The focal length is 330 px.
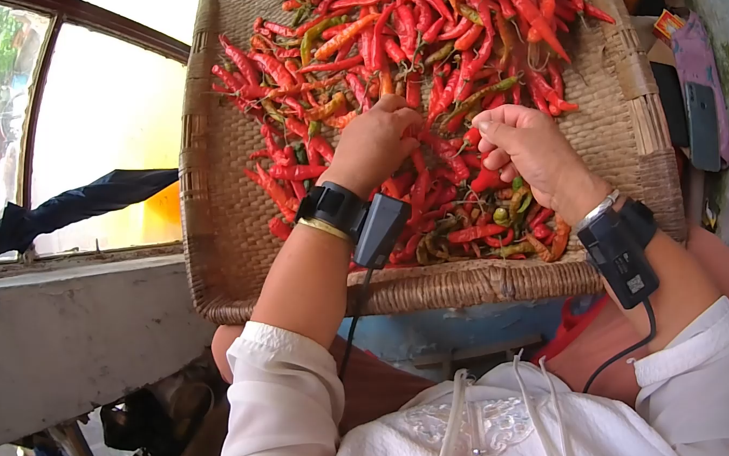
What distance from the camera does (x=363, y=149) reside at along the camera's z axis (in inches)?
12.71

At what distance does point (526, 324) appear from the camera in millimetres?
637

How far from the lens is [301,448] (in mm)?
208

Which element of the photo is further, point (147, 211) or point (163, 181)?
point (147, 211)

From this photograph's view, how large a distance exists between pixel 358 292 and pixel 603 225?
230 millimetres

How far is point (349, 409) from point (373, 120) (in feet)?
1.126

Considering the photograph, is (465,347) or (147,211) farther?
(147,211)

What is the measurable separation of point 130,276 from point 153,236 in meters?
0.340

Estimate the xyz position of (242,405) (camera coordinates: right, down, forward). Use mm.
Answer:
(-103, 144, 233)

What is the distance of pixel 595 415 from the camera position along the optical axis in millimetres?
186

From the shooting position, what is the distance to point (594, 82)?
0.942 feet

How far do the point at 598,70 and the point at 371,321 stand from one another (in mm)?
691

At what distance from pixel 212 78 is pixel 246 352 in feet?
1.325

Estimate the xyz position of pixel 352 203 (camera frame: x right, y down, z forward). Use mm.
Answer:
(-11, -23, 313)

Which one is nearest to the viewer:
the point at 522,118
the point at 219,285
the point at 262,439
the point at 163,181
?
the point at 262,439

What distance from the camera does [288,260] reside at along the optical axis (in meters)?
0.299

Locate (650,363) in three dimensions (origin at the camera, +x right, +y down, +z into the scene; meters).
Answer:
(0.235, 0.116, 0.182)

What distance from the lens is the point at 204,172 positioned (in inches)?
16.34

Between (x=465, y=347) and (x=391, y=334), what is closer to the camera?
(x=465, y=347)

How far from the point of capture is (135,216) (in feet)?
2.721

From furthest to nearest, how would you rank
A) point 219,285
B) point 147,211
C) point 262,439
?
1. point 147,211
2. point 219,285
3. point 262,439

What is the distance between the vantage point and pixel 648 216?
0.615 feet

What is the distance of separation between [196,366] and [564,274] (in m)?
0.828
